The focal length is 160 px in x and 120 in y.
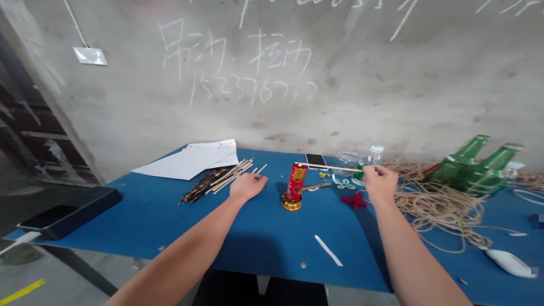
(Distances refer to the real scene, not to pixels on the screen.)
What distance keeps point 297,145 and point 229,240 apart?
60.1cm

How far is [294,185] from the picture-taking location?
1.278 feet

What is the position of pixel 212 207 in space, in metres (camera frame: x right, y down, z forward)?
(-0.149, 0.179, 0.414)

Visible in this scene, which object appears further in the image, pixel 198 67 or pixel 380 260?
pixel 198 67

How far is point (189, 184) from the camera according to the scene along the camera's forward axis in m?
0.491

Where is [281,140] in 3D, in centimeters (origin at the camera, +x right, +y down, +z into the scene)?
(4.9, -8.2, 80.9)

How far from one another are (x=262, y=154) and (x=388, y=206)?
0.556 metres

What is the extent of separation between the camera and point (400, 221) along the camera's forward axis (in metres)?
0.315

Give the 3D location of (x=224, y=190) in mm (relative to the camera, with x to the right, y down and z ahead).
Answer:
(-138, 147, 483)

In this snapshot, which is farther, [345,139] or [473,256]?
[345,139]

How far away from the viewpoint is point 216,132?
2.756 ft

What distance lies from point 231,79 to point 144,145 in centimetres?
74.2

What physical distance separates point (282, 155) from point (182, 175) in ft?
1.403

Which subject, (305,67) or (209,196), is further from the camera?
(305,67)

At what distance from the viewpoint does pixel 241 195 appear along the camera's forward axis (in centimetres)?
40.1

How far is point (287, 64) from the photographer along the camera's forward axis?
60.5cm

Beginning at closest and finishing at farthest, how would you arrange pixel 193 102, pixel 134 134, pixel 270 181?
pixel 270 181
pixel 193 102
pixel 134 134

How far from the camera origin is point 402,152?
2.576 feet

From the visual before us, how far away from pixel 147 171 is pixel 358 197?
2.229ft

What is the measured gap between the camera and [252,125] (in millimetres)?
781

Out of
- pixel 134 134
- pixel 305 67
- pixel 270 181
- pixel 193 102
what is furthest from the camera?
pixel 134 134

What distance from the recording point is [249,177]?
45.6 centimetres

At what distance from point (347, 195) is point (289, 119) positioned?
469 mm
